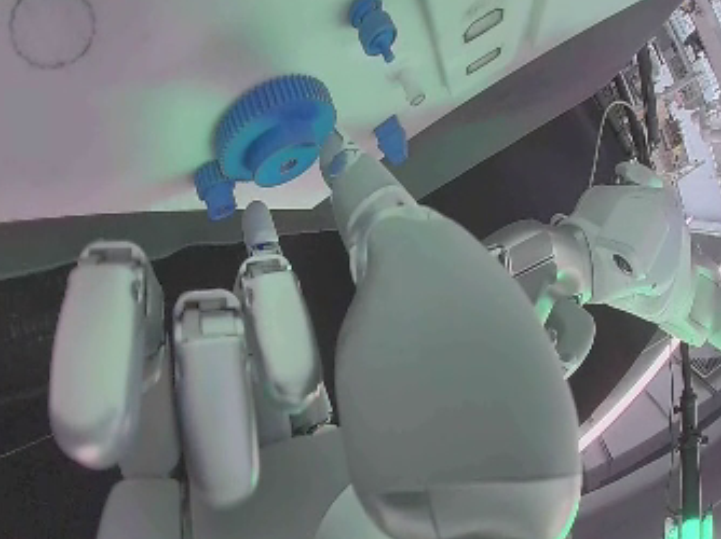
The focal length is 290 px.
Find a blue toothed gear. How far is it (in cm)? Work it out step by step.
Location: (279, 126)
Edge pixels: (218, 161), (332, 104)
Apparent size = √((332 - 218)² + (161 - 104)²) = 127 px
Real size ≈ 5.6 cm
Depth = focal length · real size / apparent size = 290 · 5.6 / 127 = 12.8 cm
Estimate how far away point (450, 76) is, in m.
0.160
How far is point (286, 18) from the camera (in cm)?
8.7
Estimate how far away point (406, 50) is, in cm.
13.3
